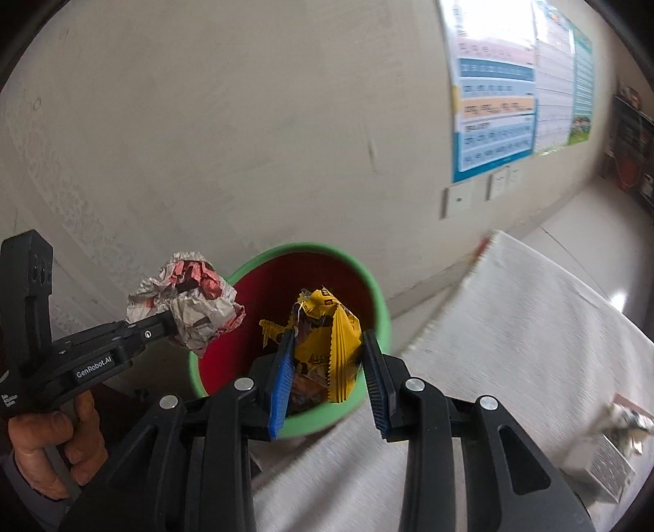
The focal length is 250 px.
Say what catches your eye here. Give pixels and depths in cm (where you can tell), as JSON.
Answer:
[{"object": "yellow snack wrapper", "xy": [327, 348], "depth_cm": 10.9}, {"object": "white cloth-covered table", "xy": [531, 327], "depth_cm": 21.1}, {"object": "small box", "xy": [605, 467]}, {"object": "poster", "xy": [511, 90]}]

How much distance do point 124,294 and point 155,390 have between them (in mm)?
435

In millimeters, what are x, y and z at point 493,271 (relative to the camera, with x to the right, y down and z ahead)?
(209, -6, 267)

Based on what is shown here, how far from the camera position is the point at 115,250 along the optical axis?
1.000 ft

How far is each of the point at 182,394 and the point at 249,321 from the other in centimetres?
55.5

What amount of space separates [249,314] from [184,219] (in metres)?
0.182

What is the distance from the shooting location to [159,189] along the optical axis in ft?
0.936

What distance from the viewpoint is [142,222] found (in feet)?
0.994

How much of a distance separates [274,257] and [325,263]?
7.3 centimetres

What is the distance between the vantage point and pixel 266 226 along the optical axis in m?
0.403

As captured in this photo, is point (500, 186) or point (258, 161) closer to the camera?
point (258, 161)

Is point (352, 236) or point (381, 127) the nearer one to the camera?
point (381, 127)

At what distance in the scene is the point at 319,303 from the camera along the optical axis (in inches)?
4.62

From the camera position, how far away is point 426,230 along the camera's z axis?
559mm

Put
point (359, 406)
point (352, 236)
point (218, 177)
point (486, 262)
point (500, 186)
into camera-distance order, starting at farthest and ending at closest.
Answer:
1. point (500, 186)
2. point (352, 236)
3. point (218, 177)
4. point (486, 262)
5. point (359, 406)

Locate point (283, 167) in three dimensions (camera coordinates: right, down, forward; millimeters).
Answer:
(-67, -161, 345)

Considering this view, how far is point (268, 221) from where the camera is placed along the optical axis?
0.398 m

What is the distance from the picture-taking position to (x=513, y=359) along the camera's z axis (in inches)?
7.83
